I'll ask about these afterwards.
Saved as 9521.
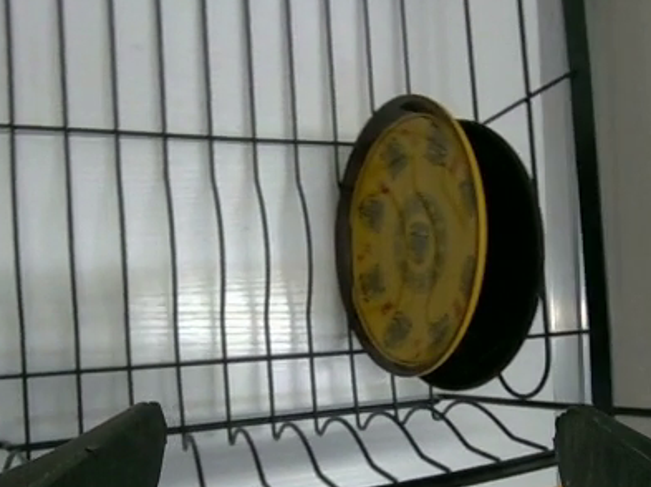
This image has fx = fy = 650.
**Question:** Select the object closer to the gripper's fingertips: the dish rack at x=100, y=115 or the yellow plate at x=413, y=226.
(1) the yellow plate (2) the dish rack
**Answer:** 1

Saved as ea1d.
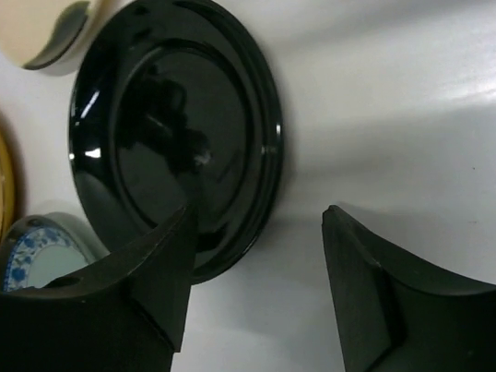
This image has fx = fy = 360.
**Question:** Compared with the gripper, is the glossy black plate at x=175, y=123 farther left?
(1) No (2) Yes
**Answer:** 2

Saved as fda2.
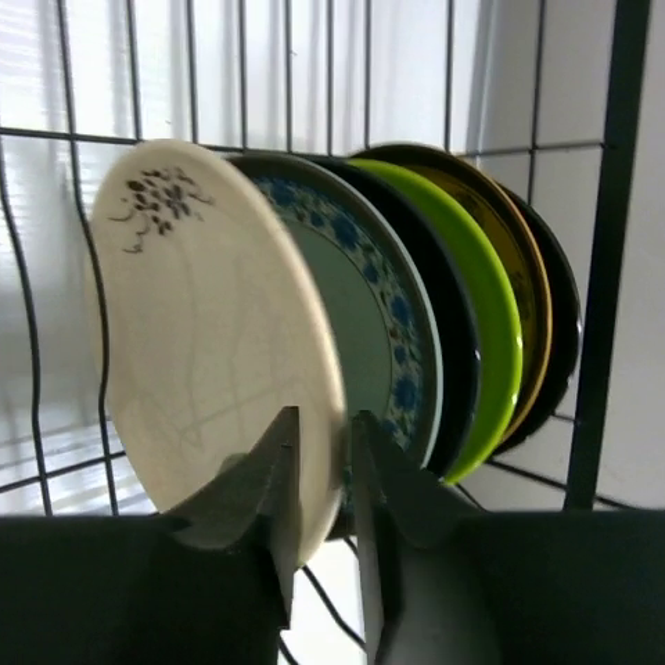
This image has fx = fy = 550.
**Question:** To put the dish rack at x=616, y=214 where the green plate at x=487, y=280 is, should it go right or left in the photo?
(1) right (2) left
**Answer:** 2

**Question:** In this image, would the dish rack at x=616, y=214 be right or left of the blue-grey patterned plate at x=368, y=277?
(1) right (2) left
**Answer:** 1

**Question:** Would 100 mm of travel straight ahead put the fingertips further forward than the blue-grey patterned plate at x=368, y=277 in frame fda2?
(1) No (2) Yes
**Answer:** 2

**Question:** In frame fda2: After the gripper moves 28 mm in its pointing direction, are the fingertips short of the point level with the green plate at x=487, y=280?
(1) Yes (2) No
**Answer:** 1

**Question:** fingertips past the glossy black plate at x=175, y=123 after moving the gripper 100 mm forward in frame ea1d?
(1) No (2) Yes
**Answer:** 2

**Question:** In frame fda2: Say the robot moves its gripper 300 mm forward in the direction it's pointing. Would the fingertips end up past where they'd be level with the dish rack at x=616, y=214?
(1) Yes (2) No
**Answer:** 1

